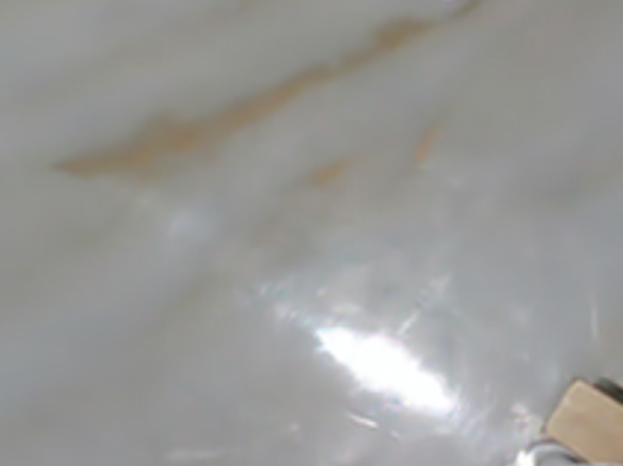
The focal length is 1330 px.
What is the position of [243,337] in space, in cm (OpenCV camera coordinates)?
(-1.6, 2.5, 32.0)

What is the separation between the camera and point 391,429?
31.1cm

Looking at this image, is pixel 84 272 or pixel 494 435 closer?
pixel 494 435

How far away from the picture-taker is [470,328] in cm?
31.1

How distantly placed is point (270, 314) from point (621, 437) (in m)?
0.09

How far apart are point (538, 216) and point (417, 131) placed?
36 mm

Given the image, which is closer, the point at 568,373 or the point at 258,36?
the point at 568,373

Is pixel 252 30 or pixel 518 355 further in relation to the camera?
pixel 252 30

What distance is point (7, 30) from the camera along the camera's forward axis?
341mm

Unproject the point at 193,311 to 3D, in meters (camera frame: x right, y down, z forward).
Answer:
(-0.028, 0.019, 0.323)

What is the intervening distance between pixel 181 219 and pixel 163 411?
4.7 cm

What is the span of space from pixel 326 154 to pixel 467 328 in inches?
2.14

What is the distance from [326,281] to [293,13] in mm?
67

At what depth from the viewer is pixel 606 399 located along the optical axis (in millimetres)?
281

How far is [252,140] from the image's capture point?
1.071 feet

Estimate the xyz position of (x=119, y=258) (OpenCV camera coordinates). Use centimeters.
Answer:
(-4.7, 0.6, 32.8)

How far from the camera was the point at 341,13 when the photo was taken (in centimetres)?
32.7

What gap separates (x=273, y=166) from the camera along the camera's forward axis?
0.33m

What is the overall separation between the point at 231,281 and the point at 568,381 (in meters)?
0.08

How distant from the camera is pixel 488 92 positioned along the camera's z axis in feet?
1.04

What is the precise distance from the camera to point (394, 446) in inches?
12.22
